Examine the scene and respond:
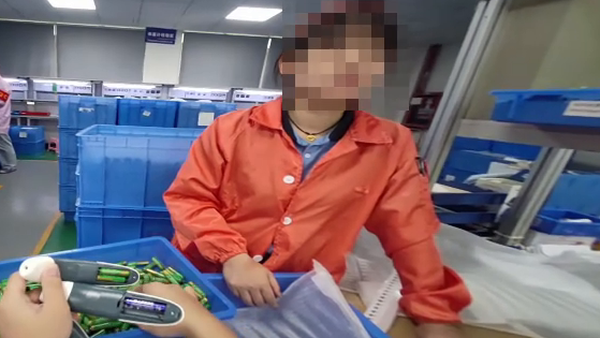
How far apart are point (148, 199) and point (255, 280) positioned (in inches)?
18.69

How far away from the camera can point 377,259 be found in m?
1.020

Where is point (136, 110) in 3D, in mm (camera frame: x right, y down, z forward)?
(-1009, -526, 2015)

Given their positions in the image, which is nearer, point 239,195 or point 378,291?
point 239,195

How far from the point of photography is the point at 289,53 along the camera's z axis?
0.700 m

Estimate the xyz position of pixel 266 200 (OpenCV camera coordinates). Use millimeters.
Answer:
(-64, 82, 705)

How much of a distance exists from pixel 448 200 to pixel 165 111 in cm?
158.2

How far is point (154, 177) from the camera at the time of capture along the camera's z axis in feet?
2.978

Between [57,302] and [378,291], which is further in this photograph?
[378,291]

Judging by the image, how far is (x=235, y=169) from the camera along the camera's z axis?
720 mm

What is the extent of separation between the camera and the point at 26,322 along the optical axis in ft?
0.815

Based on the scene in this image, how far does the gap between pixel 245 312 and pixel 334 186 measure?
37.9 centimetres

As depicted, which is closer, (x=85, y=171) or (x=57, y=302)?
(x=57, y=302)

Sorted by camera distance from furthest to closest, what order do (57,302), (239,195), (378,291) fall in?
(378,291), (239,195), (57,302)

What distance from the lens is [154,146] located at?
865mm

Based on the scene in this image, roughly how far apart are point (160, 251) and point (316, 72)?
530 mm

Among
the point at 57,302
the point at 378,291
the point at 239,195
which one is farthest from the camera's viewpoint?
the point at 378,291

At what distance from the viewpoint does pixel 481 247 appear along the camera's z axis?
1.302 metres

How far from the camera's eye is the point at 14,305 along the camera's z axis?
0.253 m

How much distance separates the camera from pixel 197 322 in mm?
359

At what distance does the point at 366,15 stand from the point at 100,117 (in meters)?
1.763

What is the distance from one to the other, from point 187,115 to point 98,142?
1370mm

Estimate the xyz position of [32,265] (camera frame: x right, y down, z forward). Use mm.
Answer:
(-273, 141, 283)
